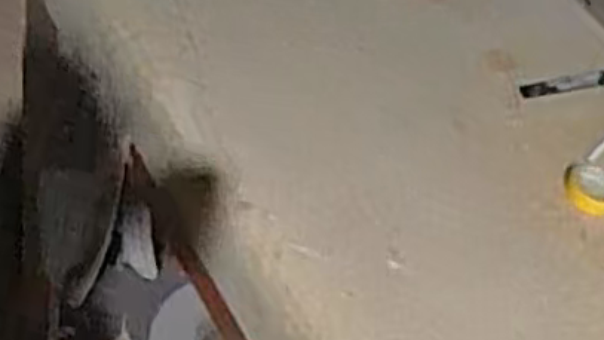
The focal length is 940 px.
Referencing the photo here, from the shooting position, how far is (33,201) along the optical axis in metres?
1.379

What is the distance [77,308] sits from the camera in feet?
4.685

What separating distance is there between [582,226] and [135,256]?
2.106 feet

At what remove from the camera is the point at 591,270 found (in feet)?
2.589

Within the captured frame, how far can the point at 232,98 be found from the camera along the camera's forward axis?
1.369 meters

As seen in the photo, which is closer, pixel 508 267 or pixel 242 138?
pixel 508 267

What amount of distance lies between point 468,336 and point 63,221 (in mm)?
757

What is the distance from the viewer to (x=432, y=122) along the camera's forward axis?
3.260 ft

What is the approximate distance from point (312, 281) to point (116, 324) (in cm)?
73.3

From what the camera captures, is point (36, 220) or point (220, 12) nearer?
point (220, 12)

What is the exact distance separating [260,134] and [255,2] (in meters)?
0.199

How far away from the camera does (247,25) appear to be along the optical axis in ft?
4.175

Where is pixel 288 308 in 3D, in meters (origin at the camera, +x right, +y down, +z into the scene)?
(-0.010, 0.108, 0.734)

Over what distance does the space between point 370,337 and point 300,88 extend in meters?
0.687

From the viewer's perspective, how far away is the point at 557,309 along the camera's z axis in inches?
29.91

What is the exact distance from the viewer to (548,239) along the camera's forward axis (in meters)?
0.802

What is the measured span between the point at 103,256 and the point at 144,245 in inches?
4.96

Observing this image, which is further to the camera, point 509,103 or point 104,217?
point 104,217

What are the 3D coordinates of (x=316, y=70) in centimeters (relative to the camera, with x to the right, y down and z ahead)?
(2.1, -13.9, 131.8)

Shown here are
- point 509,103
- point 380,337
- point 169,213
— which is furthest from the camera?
point 169,213

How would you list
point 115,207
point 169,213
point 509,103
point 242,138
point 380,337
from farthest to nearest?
point 242,138 > point 115,207 > point 169,213 > point 509,103 > point 380,337

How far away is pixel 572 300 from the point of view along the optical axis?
0.766 meters

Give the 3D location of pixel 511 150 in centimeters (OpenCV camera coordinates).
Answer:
(19.4, -1.8, 87.5)
